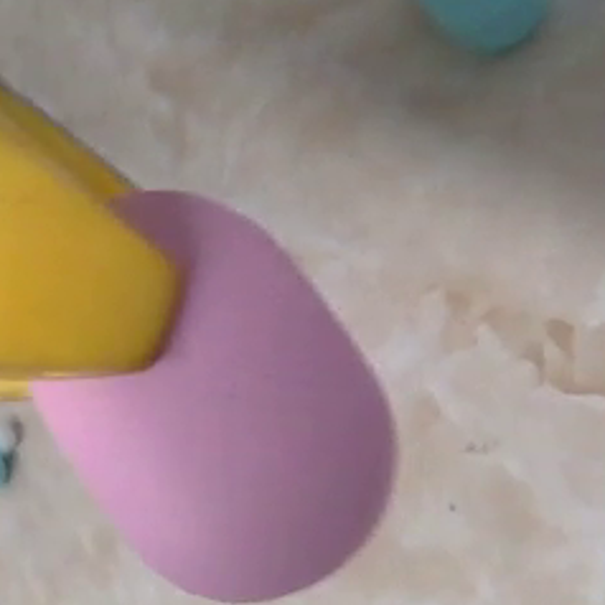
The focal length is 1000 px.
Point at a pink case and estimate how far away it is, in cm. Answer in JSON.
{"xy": [227, 402], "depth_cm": 13.0}
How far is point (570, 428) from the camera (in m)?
0.30
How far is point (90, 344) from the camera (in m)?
0.12
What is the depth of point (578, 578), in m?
0.29
